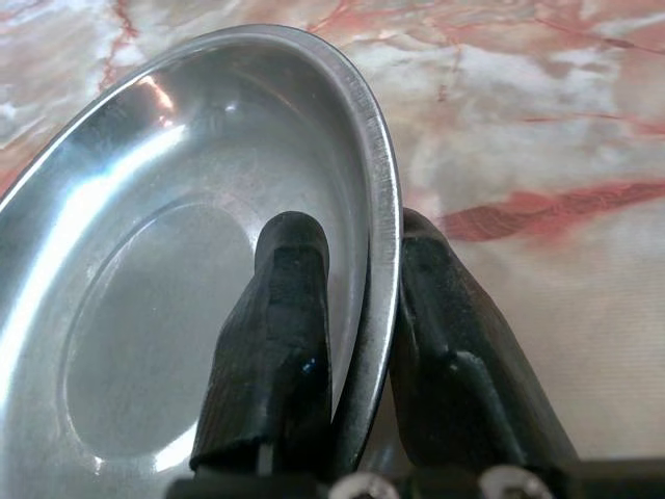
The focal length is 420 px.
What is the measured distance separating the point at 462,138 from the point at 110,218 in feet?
0.50

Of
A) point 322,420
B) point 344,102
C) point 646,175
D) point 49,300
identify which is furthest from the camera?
point 49,300

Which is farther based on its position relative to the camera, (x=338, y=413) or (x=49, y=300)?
(x=49, y=300)

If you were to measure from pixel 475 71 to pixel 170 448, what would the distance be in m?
0.19

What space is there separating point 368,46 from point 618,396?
20.4 cm

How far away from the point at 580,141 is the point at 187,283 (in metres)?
0.15

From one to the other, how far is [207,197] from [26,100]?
0.992ft

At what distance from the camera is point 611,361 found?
106 mm

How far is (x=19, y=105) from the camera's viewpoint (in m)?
0.35

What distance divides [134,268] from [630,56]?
0.705 ft

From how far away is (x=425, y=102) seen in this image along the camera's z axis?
190mm

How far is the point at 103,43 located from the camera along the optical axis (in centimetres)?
37.3

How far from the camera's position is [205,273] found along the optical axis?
0.474 ft

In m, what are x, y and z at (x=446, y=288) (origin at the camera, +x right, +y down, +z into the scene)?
(0.017, 0.006, 0.064)

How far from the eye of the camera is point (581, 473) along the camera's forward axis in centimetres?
5.8

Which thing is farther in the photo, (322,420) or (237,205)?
(237,205)

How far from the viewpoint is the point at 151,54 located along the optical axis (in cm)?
32.8

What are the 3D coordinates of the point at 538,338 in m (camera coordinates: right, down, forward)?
(0.057, 0.025, 0.115)

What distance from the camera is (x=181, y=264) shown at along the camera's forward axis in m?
0.15

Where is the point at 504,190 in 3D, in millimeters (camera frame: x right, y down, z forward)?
(61, -19, 149)

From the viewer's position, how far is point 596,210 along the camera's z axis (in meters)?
0.13

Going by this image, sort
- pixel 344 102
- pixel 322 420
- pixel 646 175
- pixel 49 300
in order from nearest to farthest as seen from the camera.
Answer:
pixel 322 420, pixel 344 102, pixel 646 175, pixel 49 300
